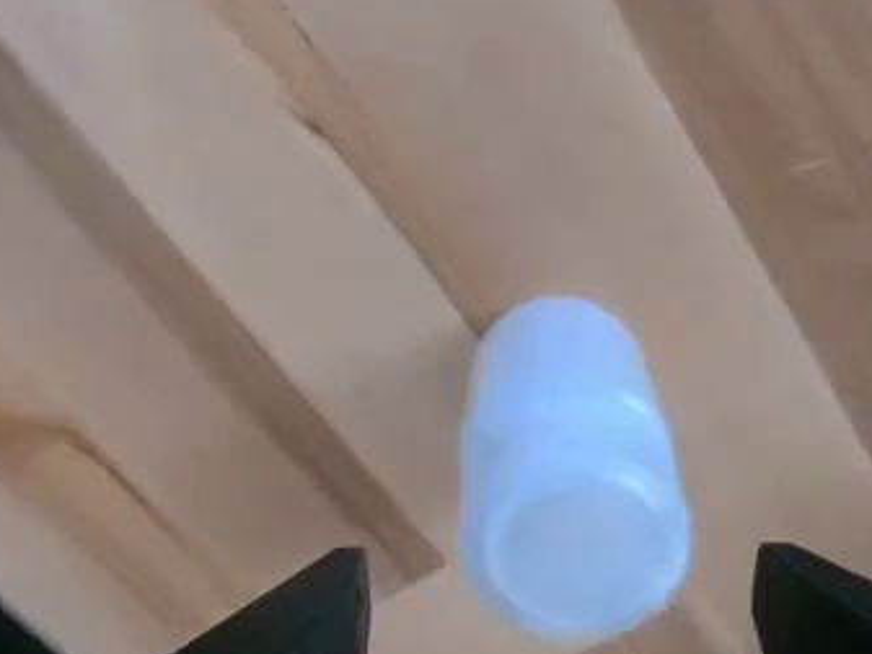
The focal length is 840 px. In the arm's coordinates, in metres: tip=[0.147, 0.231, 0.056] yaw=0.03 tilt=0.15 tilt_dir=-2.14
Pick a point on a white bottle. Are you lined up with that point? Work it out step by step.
White bottle: at (573, 474)
Spot straight below the gripper: (576, 575)
Gap right in the image ≈ -0.002 m
Gap up in the image ≈ 0.014 m
Image right, in the arm's axes = (cos(yaw), sin(yaw)) = (cos(0.03), sin(0.03)) = (1.000, 0.030)
Image up, in the arm's axes = (-sin(yaw), cos(yaw)) = (-0.030, 1.000)
Move = gap right · image right + gap up · image up = -0.002 · (1.000, 0.030) + 0.014 · (-0.030, 1.000) = (-0.002, 0.014) m
New position = tip + move = (0.147, 0.231) + (-0.002, 0.014) = (0.145, 0.245) m
Distance to move = √((-0.002)² + 0.014²) = 0.014 m
Lined up (within 0.02 m)? 0.014 < 0.02, so yes
